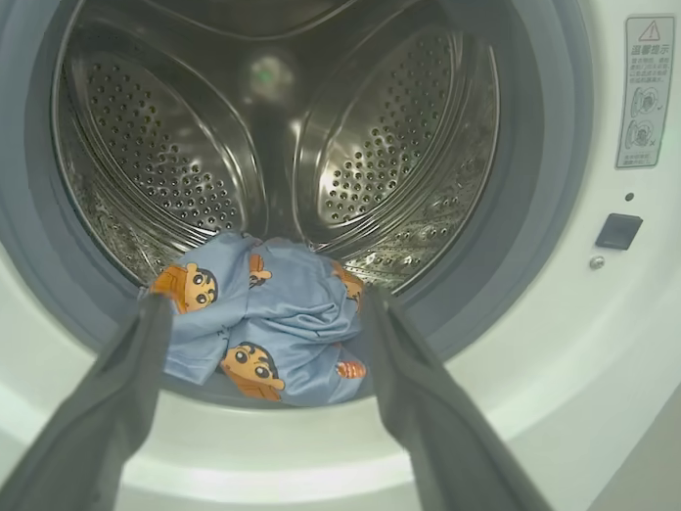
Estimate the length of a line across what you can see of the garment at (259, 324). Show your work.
True size ~ 11.4 cm
Opposite edges: (250, 396), (270, 241)
Size in pixels = sqrt((270 - 250)**2 + (396 - 241)**2) = 156 px
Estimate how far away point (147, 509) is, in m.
0.36
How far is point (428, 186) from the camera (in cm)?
63.5
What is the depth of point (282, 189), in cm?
64.2
